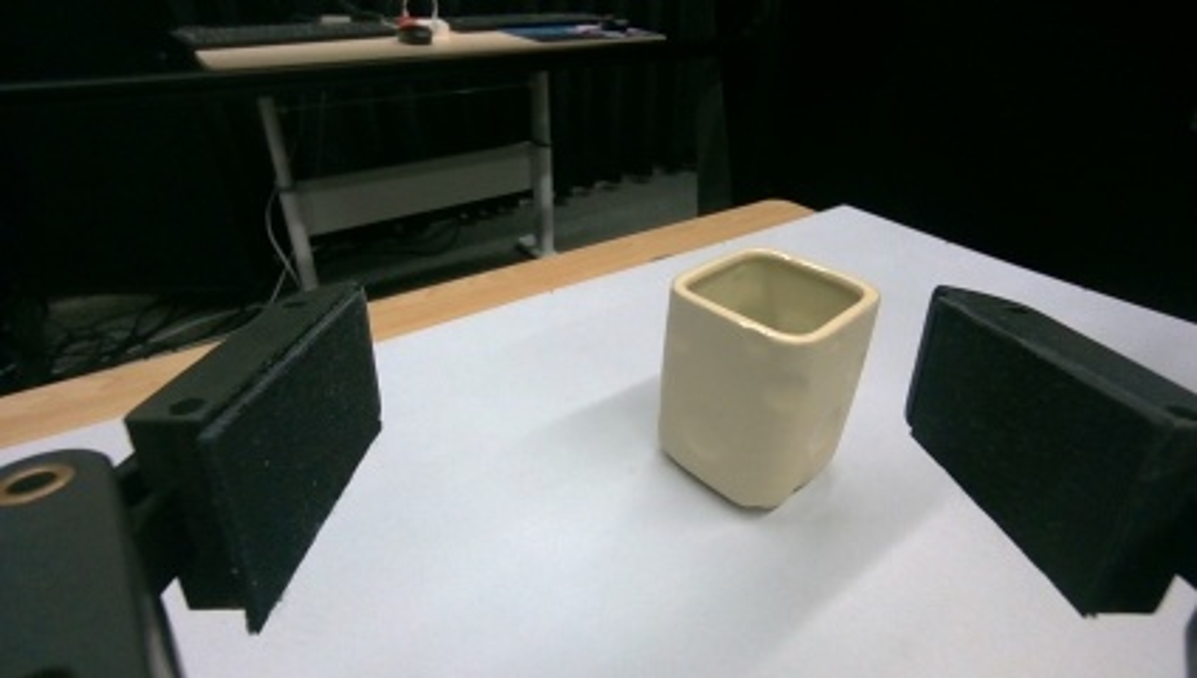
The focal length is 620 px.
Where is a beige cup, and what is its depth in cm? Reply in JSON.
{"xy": [772, 439], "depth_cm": 28.3}
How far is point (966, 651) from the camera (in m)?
0.251
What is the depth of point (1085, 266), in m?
0.951
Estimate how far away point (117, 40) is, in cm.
140.0
